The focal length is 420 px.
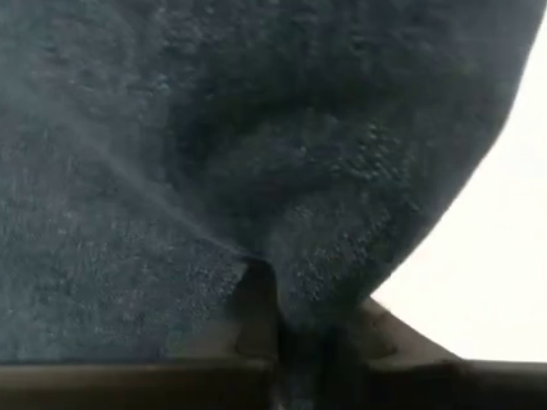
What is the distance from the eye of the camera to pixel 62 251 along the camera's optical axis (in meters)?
0.122

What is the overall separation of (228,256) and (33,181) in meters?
0.062

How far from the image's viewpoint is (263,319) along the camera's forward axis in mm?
71

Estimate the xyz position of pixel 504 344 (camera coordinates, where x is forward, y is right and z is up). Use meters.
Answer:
(0.114, 0.062, -0.037)

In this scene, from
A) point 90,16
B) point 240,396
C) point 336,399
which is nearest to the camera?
point 240,396

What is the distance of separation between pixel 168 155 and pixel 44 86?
0.131ft

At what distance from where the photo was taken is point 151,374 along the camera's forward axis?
0.035 meters

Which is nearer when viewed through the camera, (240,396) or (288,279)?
(240,396)

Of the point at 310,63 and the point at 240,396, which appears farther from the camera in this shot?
the point at 310,63

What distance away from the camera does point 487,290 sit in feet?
0.372

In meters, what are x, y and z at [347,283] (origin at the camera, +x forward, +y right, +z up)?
(0.084, 0.015, -0.016)

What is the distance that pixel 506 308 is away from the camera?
11.3cm

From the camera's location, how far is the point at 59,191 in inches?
4.67

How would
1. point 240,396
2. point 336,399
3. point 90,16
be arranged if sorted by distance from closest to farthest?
point 240,396
point 336,399
point 90,16

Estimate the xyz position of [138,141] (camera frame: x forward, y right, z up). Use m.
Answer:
(0.111, -0.036, 0.017)

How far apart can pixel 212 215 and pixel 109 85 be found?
0.044 metres

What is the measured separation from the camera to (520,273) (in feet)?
0.366

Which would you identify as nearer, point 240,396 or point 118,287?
point 240,396

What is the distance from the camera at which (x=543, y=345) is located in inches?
4.45

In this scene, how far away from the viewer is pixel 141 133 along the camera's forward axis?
0.110 meters

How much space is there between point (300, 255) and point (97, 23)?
3.02 inches

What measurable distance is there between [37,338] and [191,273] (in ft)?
0.197

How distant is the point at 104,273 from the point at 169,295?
0.070 feet
